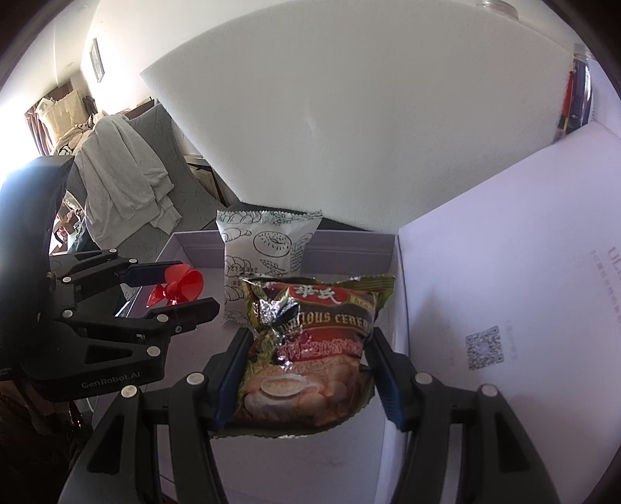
pixel (184, 319) depth estimate (cm): 12.9
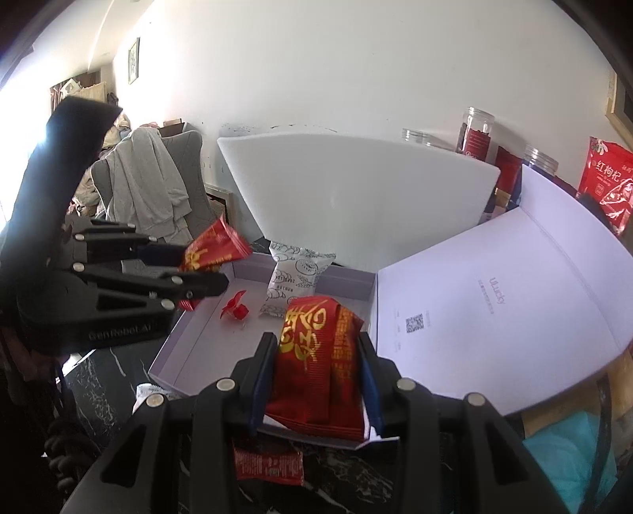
pixel (313, 110) depth estimate (cm): 51.3
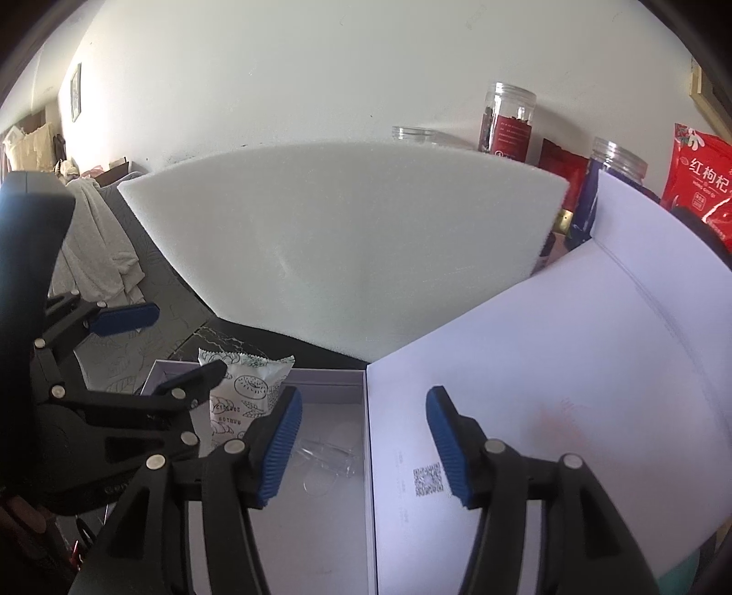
pixel (356, 419) depth estimate (cm): 26.5
